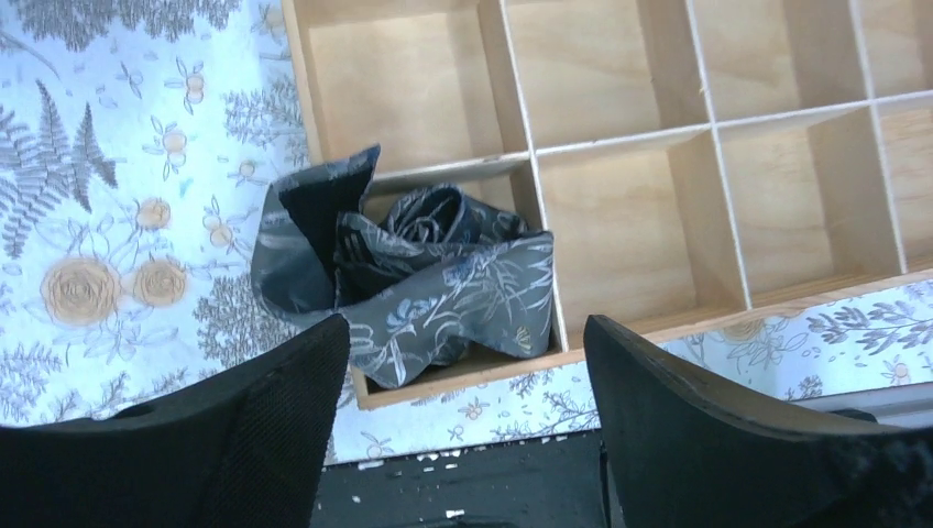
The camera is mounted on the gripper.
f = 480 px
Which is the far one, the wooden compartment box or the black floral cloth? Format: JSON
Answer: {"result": "wooden compartment box"}
